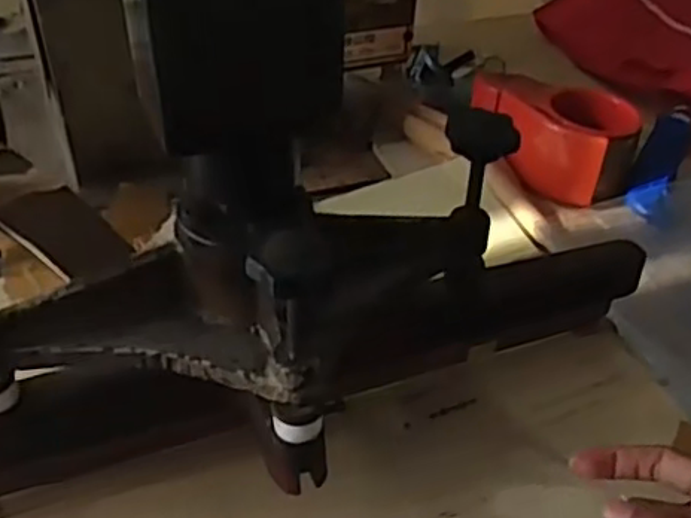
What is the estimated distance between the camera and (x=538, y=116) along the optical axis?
649 mm

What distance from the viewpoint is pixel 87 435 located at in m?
0.433

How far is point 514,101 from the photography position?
0.659 meters

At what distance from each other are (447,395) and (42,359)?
0.727 ft

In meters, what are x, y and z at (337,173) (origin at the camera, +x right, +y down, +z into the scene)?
(-0.004, -0.068, 0.688)

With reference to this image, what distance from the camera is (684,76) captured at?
0.754 meters

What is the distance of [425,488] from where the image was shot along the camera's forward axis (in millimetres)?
429

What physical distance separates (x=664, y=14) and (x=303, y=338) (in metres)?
0.646

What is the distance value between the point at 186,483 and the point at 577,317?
10.35 inches

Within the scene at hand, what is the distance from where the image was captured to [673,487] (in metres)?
0.335

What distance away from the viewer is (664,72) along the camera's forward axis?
76.7 centimetres

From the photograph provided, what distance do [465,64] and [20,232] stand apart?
1.489 feet

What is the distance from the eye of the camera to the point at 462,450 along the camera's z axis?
1.468 feet

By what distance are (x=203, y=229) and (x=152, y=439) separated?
137mm

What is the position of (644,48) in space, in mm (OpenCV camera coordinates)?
(293, -204, 797)

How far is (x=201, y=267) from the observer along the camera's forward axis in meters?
0.375

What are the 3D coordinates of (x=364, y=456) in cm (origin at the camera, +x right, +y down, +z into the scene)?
(1.1, 10.7, 44.6)
